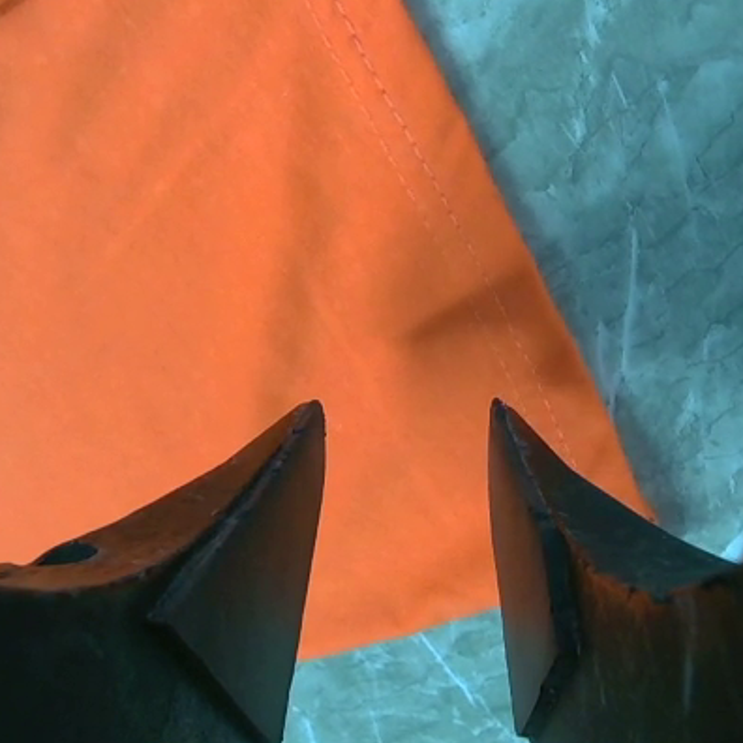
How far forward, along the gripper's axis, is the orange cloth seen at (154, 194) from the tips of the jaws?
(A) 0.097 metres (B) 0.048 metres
(B)
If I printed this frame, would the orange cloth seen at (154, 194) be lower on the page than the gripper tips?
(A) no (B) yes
(A)
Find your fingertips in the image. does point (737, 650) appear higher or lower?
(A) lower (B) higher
(A)
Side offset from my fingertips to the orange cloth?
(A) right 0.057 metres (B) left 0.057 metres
(B)
